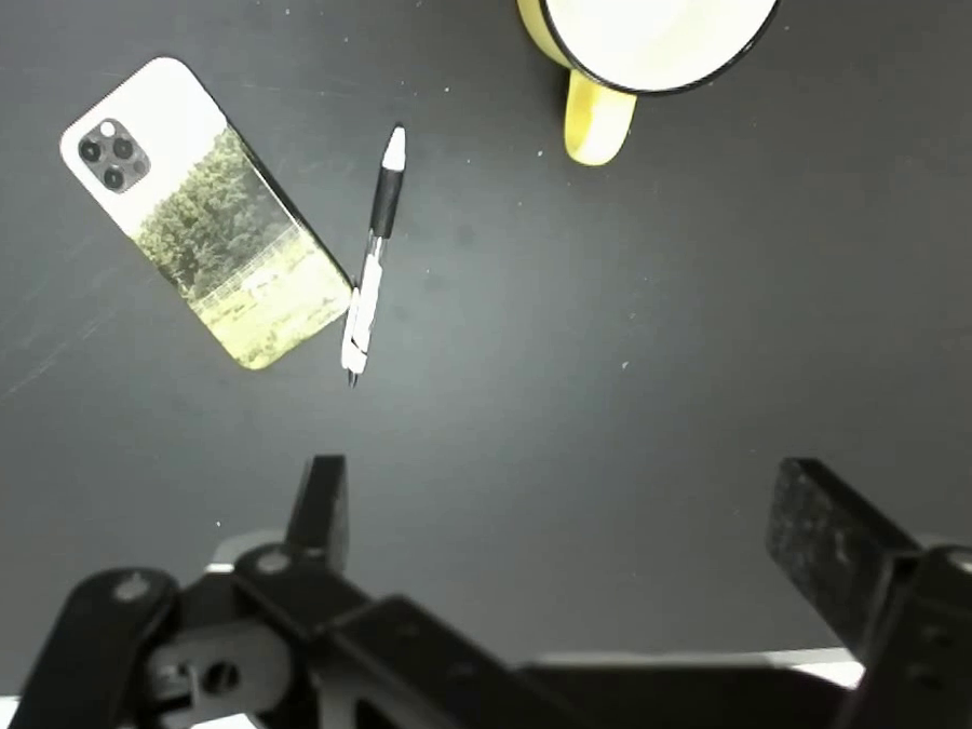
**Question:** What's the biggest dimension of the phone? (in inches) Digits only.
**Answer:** 5.9

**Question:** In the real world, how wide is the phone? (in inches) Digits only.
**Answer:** 3.0

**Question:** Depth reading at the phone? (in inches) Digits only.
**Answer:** 15.5

